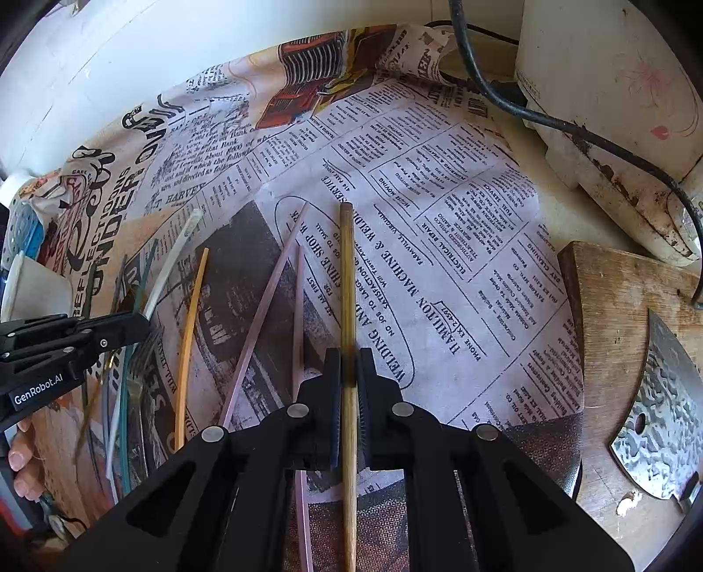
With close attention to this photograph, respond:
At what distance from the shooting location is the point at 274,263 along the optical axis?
149 millimetres

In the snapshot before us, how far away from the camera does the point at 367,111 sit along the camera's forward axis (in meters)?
0.183

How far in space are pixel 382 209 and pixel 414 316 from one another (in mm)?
64

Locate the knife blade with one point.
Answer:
(659, 423)

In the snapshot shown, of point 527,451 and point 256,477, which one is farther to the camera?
point 527,451

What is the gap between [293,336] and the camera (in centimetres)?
13.5

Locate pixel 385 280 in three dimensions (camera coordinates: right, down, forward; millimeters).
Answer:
(21, -5, 136)

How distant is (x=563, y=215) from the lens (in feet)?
0.412

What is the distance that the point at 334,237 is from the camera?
0.149 metres

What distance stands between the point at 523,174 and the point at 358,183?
0.372 feet

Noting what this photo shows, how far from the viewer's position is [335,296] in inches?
5.42

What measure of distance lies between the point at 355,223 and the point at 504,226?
87 millimetres

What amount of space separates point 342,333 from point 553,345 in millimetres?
108

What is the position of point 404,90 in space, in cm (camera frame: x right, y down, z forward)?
(5.4, -17.7, 18.9)

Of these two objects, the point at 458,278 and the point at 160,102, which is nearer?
the point at 458,278

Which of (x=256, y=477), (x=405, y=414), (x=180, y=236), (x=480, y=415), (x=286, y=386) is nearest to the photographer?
(x=256, y=477)

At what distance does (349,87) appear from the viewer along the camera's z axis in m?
0.202

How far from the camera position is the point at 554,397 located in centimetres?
9.2
